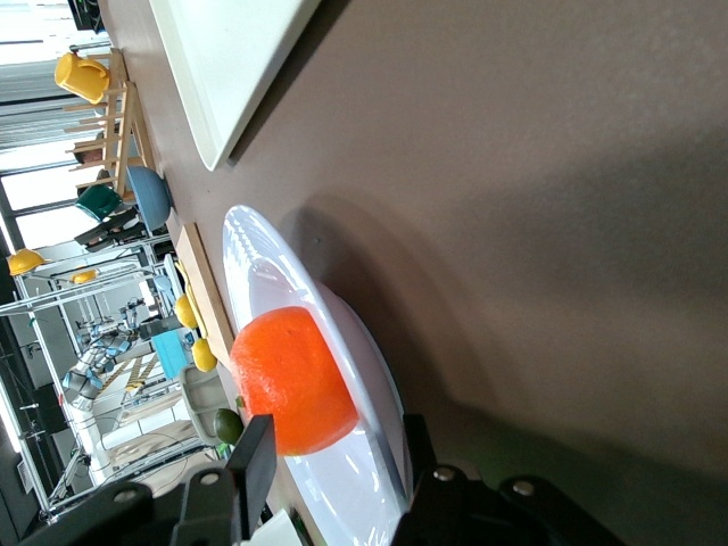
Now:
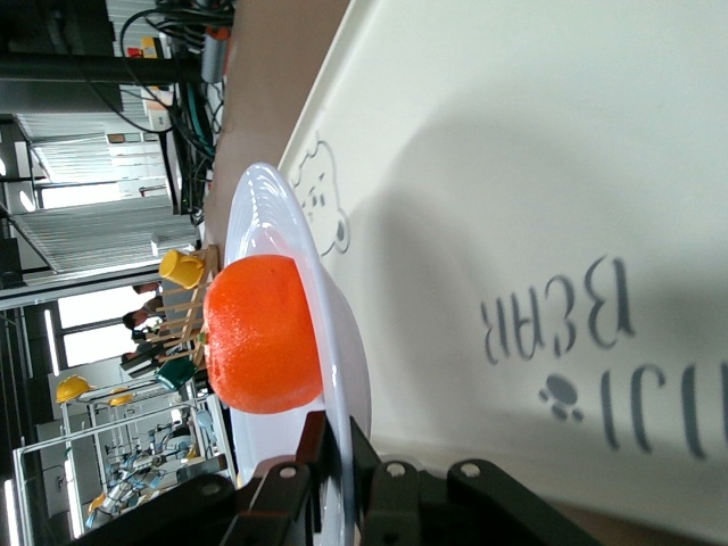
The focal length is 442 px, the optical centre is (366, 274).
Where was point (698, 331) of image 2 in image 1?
out of view
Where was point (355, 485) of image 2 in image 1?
on the gripper
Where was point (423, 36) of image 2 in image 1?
out of view
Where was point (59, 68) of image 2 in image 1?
out of view
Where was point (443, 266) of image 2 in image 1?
out of view
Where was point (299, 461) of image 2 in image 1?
on the gripper
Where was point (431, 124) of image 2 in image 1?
out of view
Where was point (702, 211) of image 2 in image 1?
out of view
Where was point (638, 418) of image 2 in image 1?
out of view
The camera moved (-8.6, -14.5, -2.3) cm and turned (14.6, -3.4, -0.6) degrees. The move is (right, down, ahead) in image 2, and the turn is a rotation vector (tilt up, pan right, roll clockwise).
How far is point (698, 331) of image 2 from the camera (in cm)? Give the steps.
In image 1: out of view, so can't triangulate
Depth by eye ≈ 12.8 cm
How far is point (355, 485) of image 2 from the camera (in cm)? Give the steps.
In image 1: it moves with the camera, so can't triangulate
Depth by eye ≈ 11.2 cm
